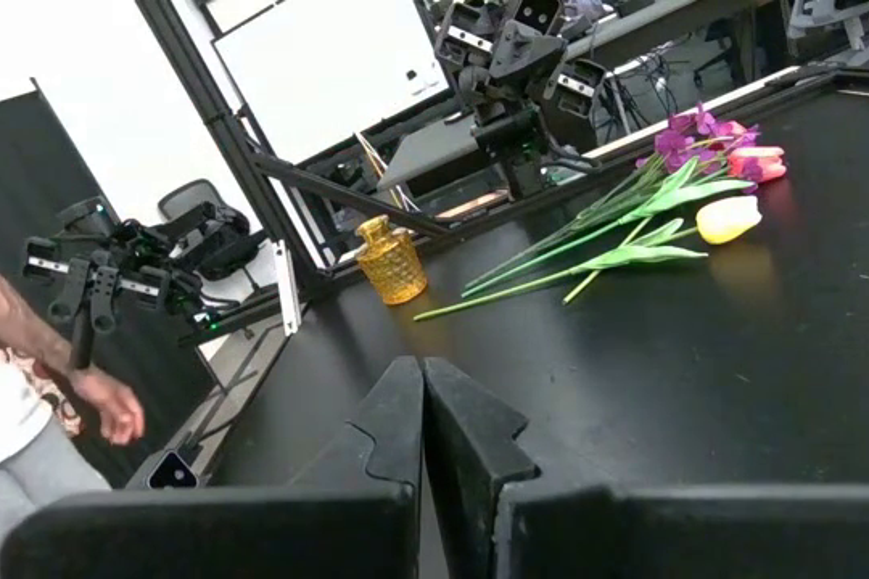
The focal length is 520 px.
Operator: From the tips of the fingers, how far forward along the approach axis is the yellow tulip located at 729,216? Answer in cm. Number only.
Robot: 32.3
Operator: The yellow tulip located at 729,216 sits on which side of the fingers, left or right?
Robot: right
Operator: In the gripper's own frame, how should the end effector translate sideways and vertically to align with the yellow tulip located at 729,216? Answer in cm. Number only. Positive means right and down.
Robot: (27.6, 3.7)
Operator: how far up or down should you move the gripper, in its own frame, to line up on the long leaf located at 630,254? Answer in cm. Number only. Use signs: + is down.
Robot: 8.1
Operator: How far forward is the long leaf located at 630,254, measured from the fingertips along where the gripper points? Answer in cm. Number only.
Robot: 35.8
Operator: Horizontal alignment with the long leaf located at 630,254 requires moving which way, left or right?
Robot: right
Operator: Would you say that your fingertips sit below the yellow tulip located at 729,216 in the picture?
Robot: yes
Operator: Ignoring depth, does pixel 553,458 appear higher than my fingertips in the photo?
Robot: no
